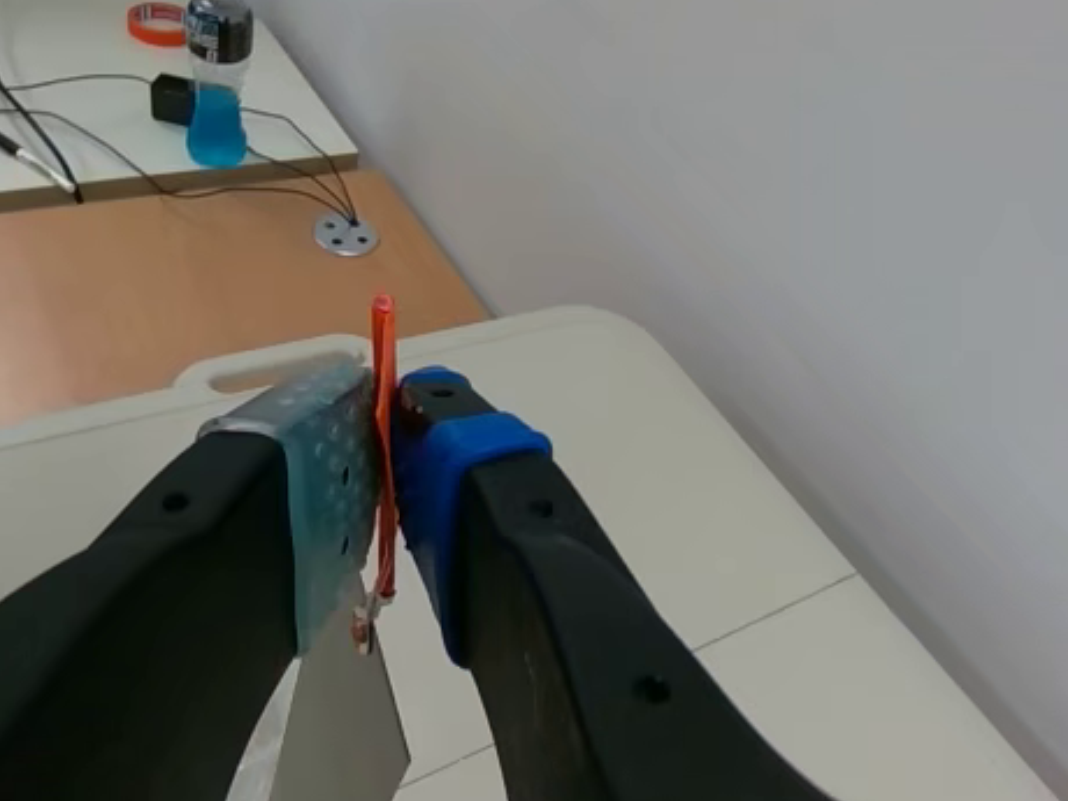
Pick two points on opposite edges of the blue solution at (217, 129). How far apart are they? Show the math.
Real span ≈ 9.1 cm
Endpoints: (217, 87), (217, 166)
Span in the image = 166 − 87 = 79 px
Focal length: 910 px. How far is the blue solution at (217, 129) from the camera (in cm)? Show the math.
Distance from the camera = focal length × real span ÷ span in the image = 910 × 9.1 ÷ 79 = 104.8 cm
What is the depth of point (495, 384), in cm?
63.4
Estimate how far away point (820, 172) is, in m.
0.627
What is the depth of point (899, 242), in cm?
59.0
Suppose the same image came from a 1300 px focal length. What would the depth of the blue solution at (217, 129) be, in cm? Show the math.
Distance from the camera = focal length × real span ÷ span in the image = 1300 × 9.1 ÷ 79 = 149.7 cm
